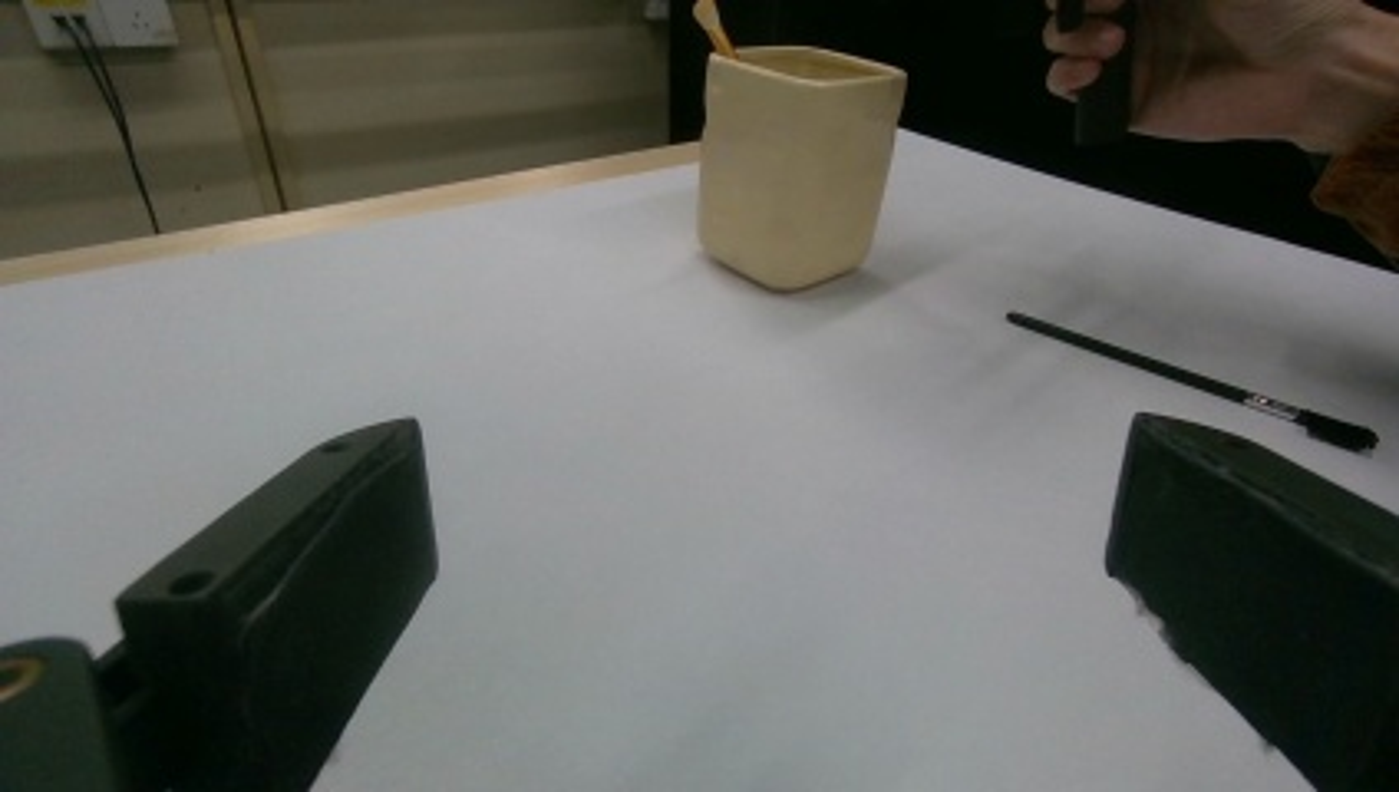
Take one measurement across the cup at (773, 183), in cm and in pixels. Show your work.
True size: about 13.9 cm
Edge pixels: (754, 282), (801, 46)
Size in pixels = sqrt((801 - 754)^2 + (282 - 46)^2) = 241 px
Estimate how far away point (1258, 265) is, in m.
0.480
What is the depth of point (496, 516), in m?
0.240
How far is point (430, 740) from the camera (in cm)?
17.5
